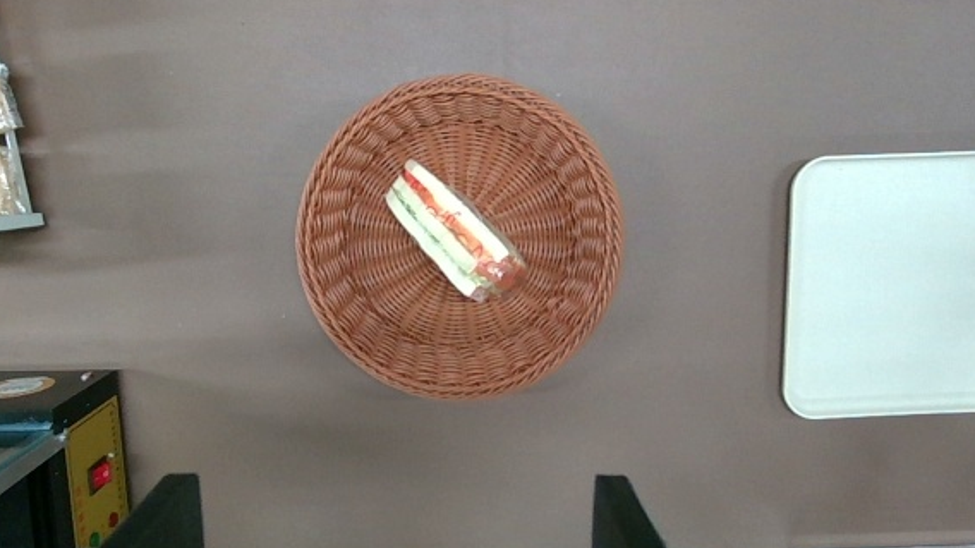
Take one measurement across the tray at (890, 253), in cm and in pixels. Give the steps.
Real size ≈ 25.6 cm
Endpoints: (890, 155), (890, 414)
Apparent size = 414 − 155 = 259 px
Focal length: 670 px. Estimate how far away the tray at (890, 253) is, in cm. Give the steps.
Distance from the camera = focal length × real size / apparent size = 670 × 25.6 / 259 = 66.2 cm
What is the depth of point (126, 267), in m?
0.627
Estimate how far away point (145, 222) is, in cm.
62.1
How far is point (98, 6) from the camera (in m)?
0.589
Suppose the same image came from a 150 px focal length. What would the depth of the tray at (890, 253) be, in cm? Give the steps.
Distance from the camera = focal length × real size / apparent size = 150 × 25.6 / 259 = 14.8 cm
